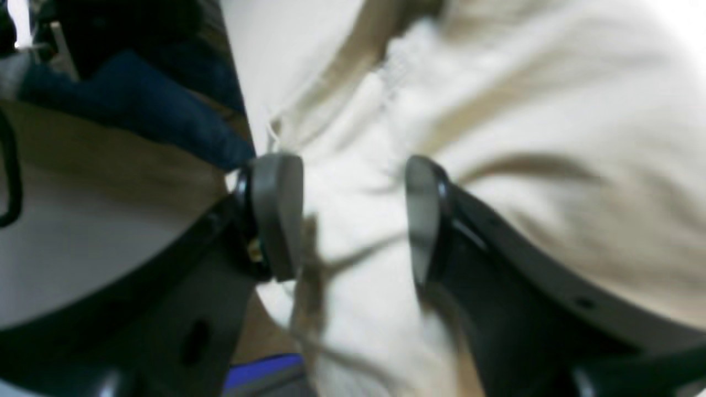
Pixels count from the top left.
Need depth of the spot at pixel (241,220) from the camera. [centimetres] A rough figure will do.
8 centimetres
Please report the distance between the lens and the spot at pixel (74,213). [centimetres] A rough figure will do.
140 centimetres
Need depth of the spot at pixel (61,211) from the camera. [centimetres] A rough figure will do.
136 centimetres
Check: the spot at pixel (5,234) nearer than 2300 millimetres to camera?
yes
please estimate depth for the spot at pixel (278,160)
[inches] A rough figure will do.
4 inches
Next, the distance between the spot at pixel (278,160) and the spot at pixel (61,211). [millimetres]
1829 millimetres
